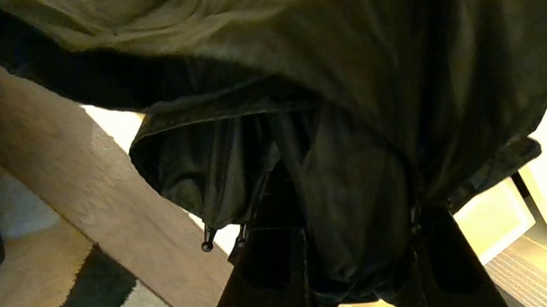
**Determine whether the point at [129, 183] or the point at [531, 273] is closer to the camera. Answer in a sentence.**
I'd say the point at [531, 273].

**depth of the point at [14, 110]
Use millimetres. Tell me briefly.**
626 millimeters.

**Quick one: depth of the point at [7, 102], in millimetres? Tell me briefly.**
Close to 622 millimeters.

**What depth would a depth sensor at the camera report for the point at [5, 107], in millimetres? Tell me briefly.**
Approximately 623 millimeters.

**Determine whether the point at [52, 185] is located at a distance greater than 300 millimeters from the camera. Reply YES or NO.**
YES

